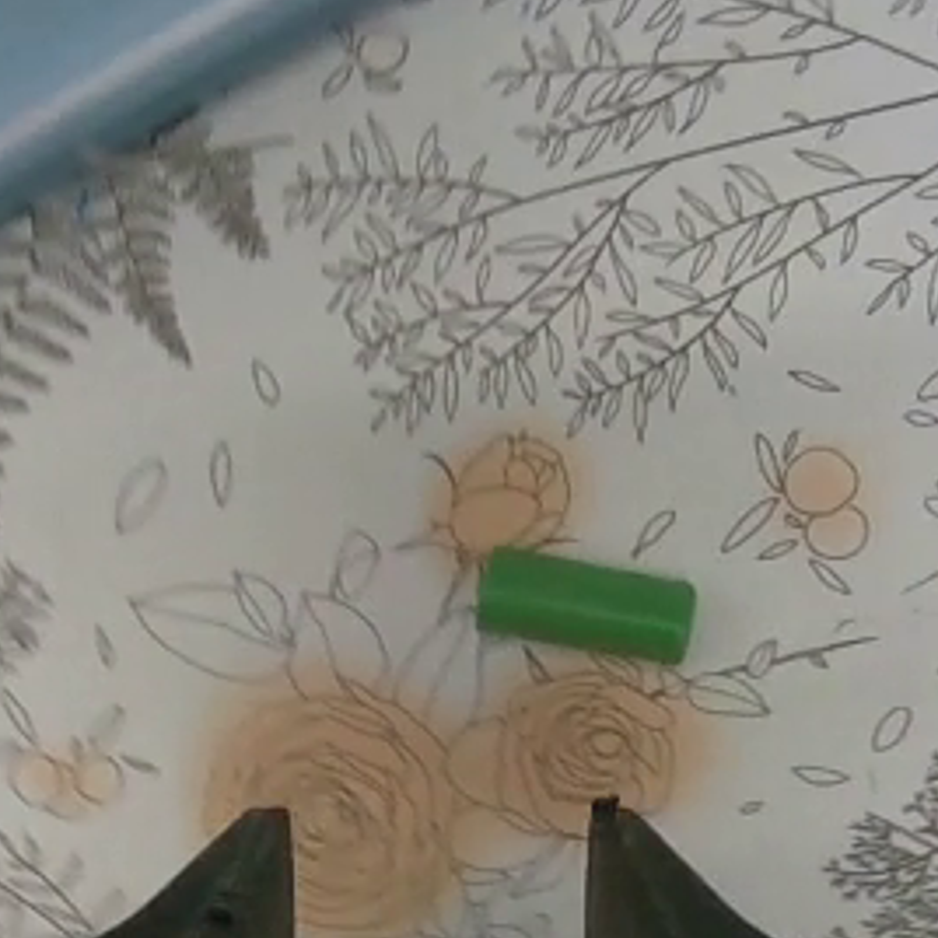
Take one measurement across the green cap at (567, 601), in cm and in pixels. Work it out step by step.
True span: about 3.0 cm
Endpoints: (482, 587), (689, 623)
Apparent span = sqrt((689 - 482)^2 + (623 - 587)^2) = 210 px
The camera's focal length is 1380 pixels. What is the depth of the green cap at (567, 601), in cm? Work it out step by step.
Depth = focal length * true span / apparent span = 1380 * 3.0 / 210 = 19.7 cm
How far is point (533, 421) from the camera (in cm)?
19.8
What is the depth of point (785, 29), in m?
0.182
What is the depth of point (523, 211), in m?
0.192
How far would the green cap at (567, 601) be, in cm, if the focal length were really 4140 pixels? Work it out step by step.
Depth = focal length * true span / apparent span = 4140 * 3.0 / 210 = 59.1 cm
